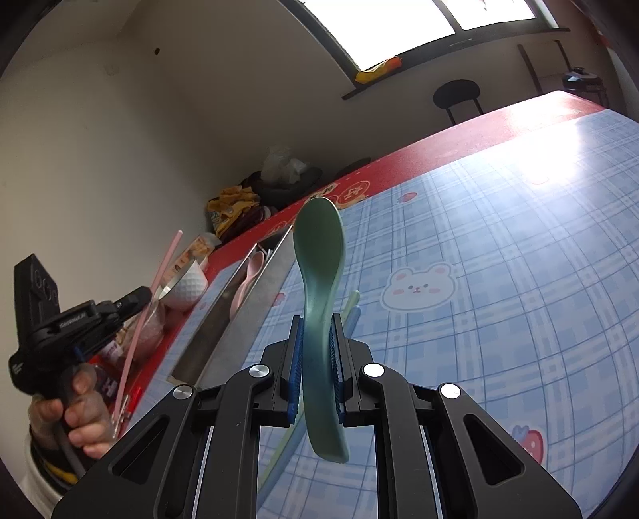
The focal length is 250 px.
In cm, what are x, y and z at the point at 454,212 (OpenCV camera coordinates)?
(14.8, -5.7, 22.8)

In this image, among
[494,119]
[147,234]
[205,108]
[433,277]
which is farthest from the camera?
[205,108]

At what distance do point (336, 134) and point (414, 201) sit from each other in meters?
1.035

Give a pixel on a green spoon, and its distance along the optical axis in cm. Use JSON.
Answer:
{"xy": [319, 255], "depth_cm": 13.6}

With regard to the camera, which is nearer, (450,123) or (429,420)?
(429,420)

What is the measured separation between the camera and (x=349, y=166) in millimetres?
1206

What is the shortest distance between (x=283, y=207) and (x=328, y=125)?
19.63 inches

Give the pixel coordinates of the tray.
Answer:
(224, 315)

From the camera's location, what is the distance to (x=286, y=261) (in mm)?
358

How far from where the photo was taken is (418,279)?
7.74 inches

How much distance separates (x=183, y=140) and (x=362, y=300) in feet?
4.491

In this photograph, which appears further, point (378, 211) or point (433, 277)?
point (378, 211)

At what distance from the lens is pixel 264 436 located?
6.35 inches

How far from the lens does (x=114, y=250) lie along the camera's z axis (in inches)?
27.98

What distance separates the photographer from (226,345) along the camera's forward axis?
24.2 cm

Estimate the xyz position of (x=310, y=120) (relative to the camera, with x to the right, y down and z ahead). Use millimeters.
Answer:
(-20, -753, 1129)

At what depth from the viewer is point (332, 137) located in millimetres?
1161

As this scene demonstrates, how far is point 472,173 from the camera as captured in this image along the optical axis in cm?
25.5

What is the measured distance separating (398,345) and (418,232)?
132 mm
